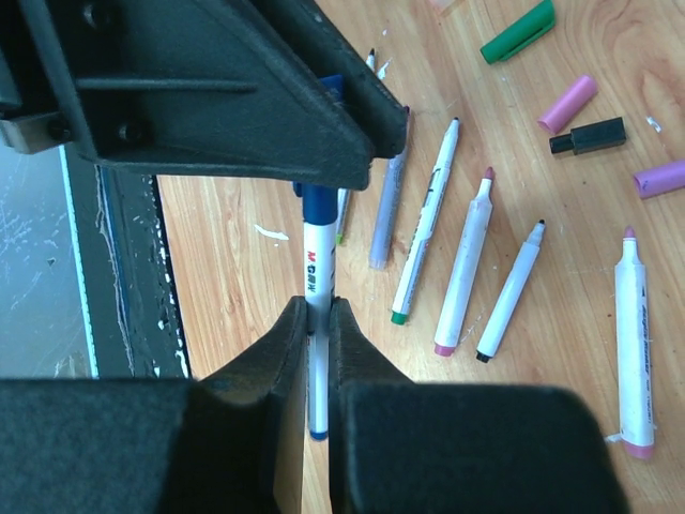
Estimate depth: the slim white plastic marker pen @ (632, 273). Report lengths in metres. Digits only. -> 0.201
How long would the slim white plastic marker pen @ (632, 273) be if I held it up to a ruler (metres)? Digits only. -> 0.111
